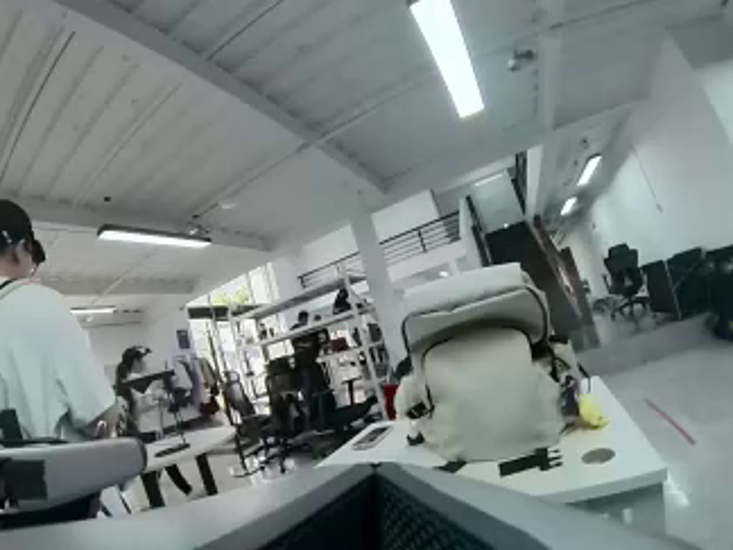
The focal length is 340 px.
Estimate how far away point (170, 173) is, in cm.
253.0
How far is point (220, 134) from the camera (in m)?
2.323
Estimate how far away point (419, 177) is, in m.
3.843
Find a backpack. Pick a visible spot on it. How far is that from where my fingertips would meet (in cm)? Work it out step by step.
Where the fingertips would meet: at (361, 459), depth ≈ 10.7 cm
Backpack: at (487, 385), depth ≈ 64.0 cm
Ahead = object depth − fingertip depth = 64.0 − 10.7 = 53.3 cm
Right of the fingertips ≈ 21.2 cm
Down from the fingertips ≈ 11.7 cm
Straight-line distance = √(ahead² + right² + down²) = √(53.3² + 21.2² + 11.7²) = 58.5 cm
